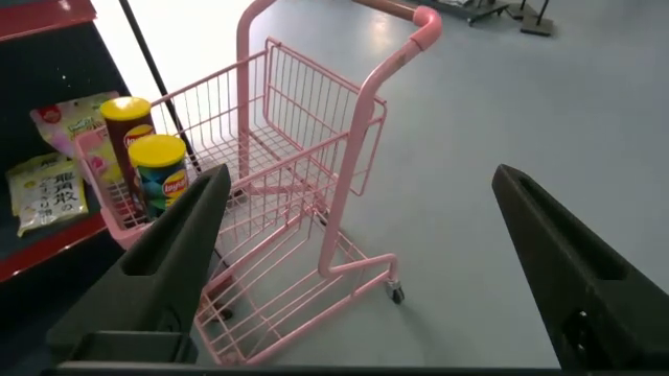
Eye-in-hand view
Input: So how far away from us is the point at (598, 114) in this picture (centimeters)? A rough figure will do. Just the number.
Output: 200
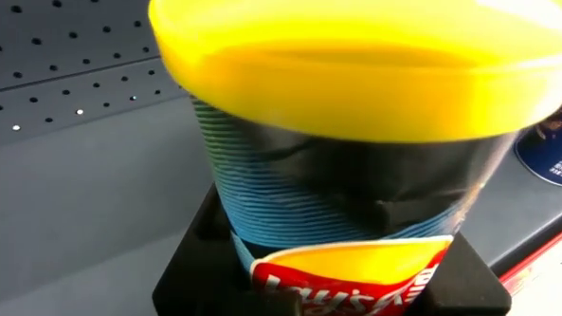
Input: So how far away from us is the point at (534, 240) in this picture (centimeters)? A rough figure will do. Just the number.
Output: 24
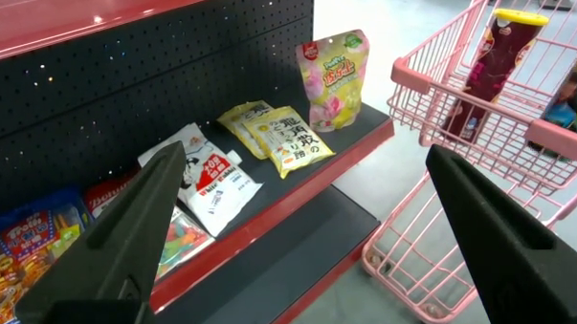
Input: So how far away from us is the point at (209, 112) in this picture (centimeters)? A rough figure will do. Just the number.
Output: 71
